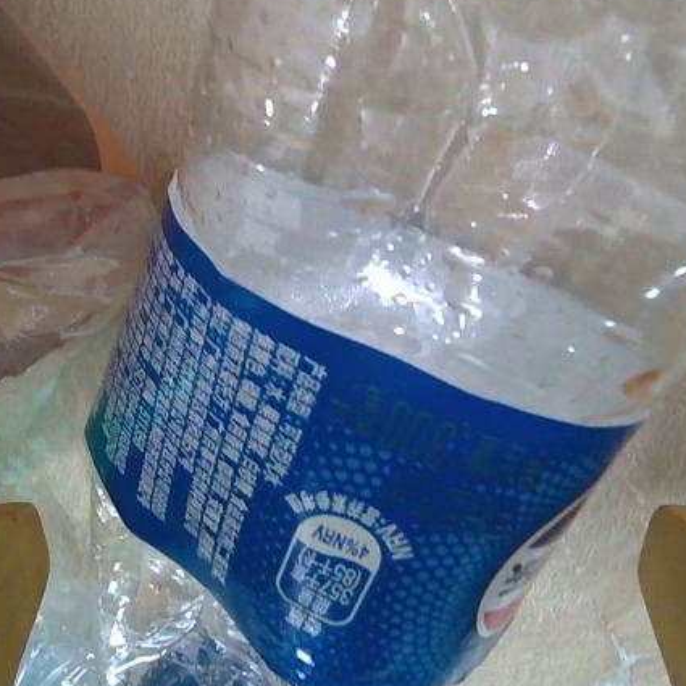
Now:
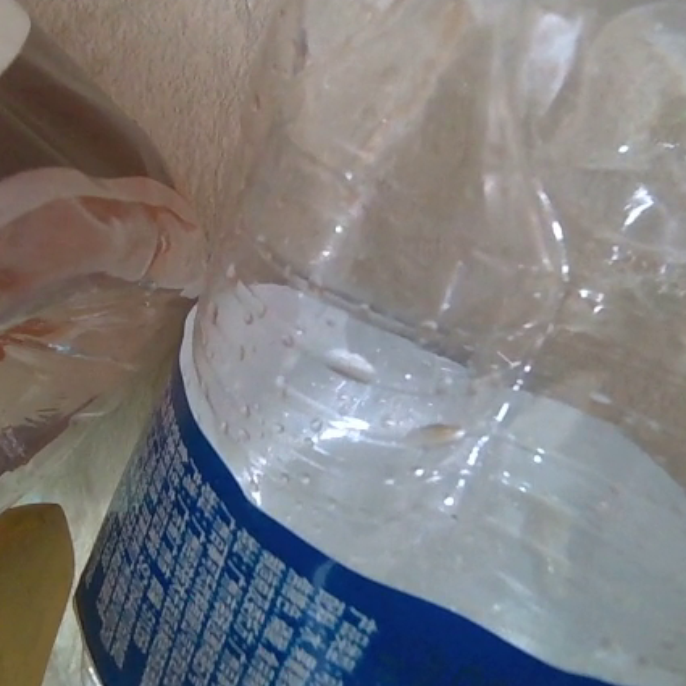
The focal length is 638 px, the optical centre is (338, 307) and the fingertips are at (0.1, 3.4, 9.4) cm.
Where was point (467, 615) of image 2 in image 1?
[397, 355]
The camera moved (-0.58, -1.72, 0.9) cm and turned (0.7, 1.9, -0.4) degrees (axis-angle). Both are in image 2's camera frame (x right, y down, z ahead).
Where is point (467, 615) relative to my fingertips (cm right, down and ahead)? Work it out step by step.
Same point in image 1: (397, 355)
Lens distortion: small
Corrected for the turn = (397, 355) rotated by (-0.7, -1.9, 0.4) degrees = (375, 363)
Parallax in y = 363 - 615 = -252 px
Pixels from centre = 363 - 307 = 56 px
Depth = (focal length · move down - pixels from centre · move ahead) / parallax = (638 · (-1.72) - 56 · 0.9) / (-252) = (-1097.36 - 50.4) / (-252) = -1147.76 / (-252) = 4.6 cm
Right of the camera = (x - centre x) · depth / focal length = (467 - 338) · 4.6 / 638 = 0.9 cm
Down from the camera = (y - centre y) · depth / focal length = (615 - 307) · 4.6 / 638 = 2.2 cm
From the fingertips = (right, down, depth) - fingertips = (0.9, 2.2, 4.6) - (0.1, 3.4, 9.4) = (0.8, -1.2, -4.8) cm
Is that point where the fingertips would close? no
